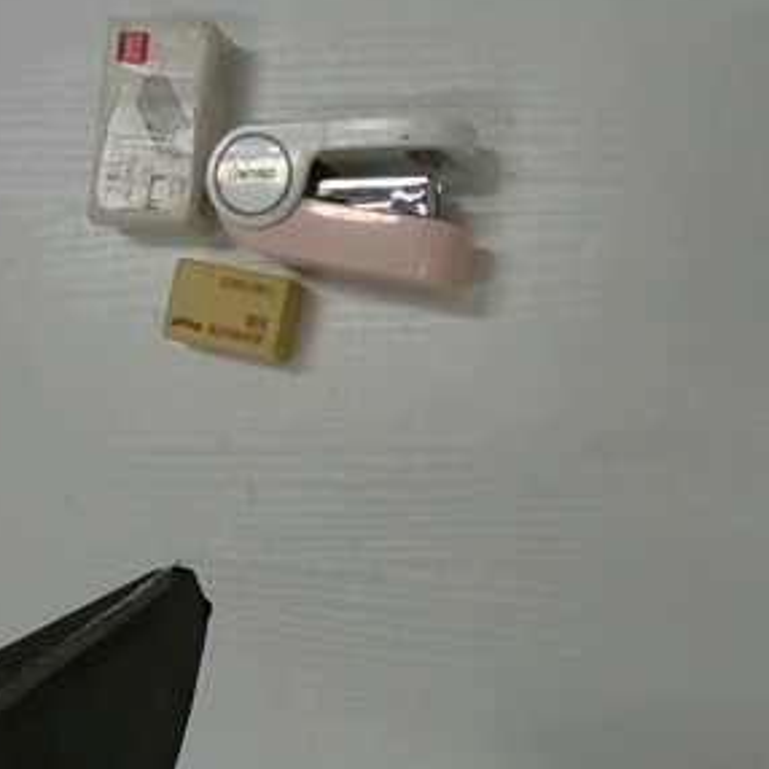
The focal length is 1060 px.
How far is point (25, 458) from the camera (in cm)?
29.6
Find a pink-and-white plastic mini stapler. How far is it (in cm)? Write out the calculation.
Location: (329, 194)
Opposite edges: (210, 197), (436, 202)
Size in the image = √((436 - 210)² + (202 - 197)²) = 226 px
True size ≈ 5.6 cm
Depth = focal length · true size / size in the image = 1060 · 5.6 / 226 = 26.3 cm
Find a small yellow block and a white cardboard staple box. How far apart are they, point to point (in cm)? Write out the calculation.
Small yellow block: at (232, 310), depth ≈ 27.4 cm
White cardboard staple box: at (168, 63), depth ≈ 27.5 cm
Offset across the image ≈ 6.7 cm
Depth offset = 27.5 - 27.4 = 0.1 cm
Straight-line distance = √(offset across the image² + depth offset²) = √(6.7² + 0.1²) = 6.7 cm
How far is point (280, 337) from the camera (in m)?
0.274
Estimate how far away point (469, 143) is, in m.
0.259
